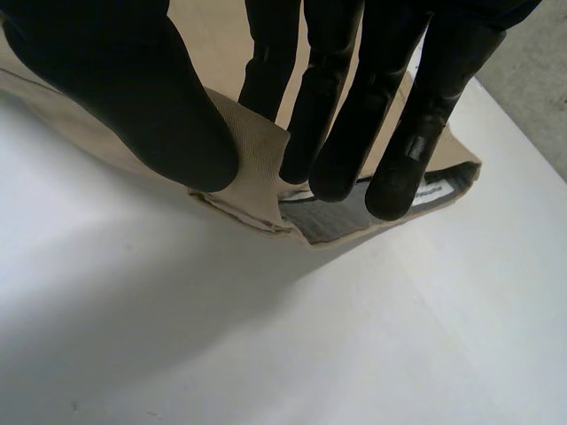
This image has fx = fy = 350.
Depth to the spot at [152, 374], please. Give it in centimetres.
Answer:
approximately 15.5 centimeters
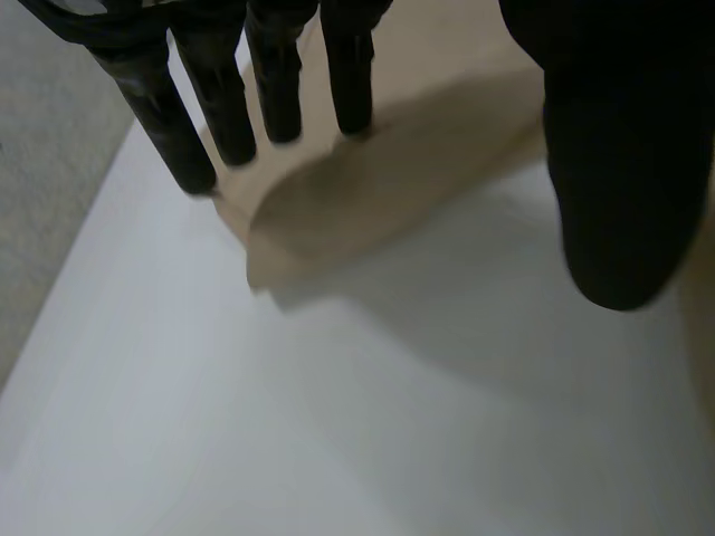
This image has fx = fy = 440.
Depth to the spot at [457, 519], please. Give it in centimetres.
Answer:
approximately 12.9 centimeters
